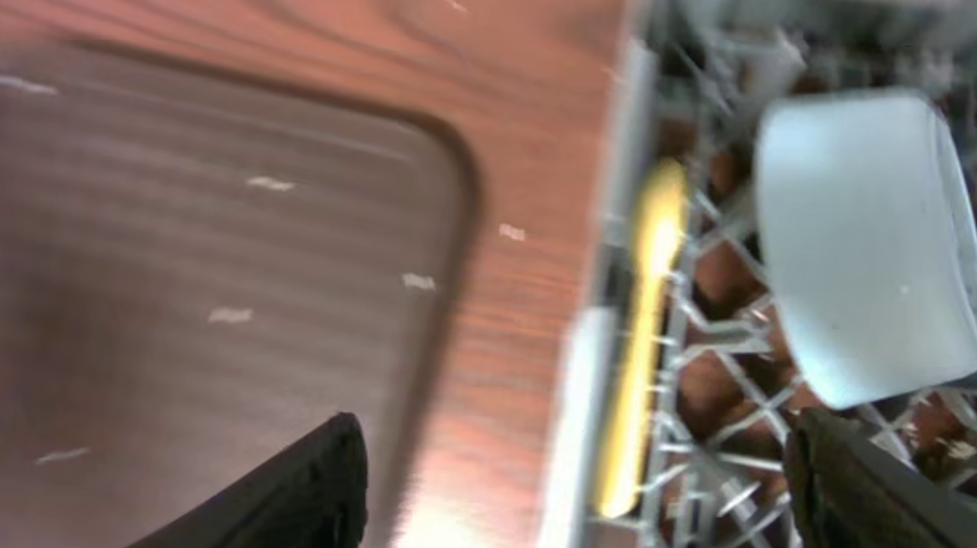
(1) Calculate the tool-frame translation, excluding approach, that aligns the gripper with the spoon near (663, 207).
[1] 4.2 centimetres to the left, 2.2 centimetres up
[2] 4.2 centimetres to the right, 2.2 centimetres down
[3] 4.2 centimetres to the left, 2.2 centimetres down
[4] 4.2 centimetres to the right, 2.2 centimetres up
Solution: 2
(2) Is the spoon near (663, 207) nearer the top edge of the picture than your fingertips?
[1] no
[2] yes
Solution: 2
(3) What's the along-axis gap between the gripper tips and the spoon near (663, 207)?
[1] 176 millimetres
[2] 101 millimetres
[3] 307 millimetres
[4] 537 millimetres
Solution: 1
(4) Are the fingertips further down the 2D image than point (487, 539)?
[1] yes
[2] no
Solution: 2
